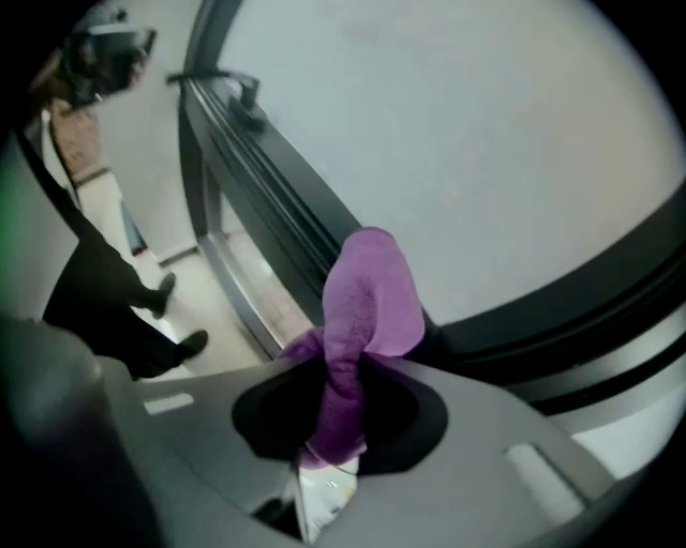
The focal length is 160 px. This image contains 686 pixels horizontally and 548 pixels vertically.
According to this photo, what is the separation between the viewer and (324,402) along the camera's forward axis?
0.081 metres

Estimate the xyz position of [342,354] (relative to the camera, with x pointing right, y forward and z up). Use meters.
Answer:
(-0.001, 0.090, -0.049)

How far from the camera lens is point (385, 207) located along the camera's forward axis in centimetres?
19.5

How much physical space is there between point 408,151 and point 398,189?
0.148 feet

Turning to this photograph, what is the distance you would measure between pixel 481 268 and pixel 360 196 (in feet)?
0.578

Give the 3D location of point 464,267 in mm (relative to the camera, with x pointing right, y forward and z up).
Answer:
(142, 165, 6)

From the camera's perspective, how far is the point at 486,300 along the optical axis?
0.530 ft

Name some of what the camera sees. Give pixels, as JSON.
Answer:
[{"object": "cloth", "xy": [364, 305]}]

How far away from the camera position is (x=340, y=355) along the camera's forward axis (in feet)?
0.295

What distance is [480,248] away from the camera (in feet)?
0.476

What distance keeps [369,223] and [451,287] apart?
140 mm

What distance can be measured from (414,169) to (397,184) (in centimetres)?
2.6

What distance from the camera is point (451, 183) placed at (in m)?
0.135

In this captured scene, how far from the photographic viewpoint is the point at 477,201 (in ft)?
0.418

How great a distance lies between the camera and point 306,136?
0.207 meters

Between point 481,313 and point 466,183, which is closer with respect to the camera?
point 466,183

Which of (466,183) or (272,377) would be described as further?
(466,183)

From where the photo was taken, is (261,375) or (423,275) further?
(423,275)
